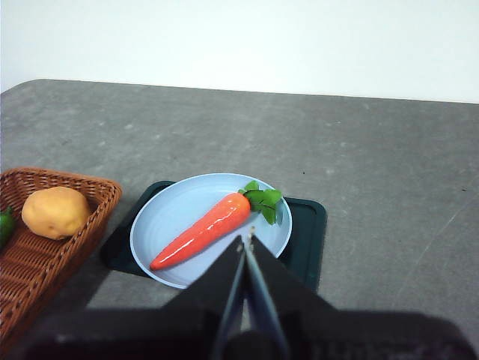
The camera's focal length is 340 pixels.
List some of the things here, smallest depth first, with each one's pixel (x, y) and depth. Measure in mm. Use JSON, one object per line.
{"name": "yellow potato", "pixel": [56, 213], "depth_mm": 394}
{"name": "dark green tray", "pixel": [302, 255], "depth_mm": 400}
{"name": "brown wicker basket", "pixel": [33, 268], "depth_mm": 406}
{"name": "orange carrot", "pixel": [232, 211], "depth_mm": 415}
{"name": "green pepper", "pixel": [7, 220], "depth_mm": 437}
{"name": "light blue plate", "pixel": [175, 208], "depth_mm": 460}

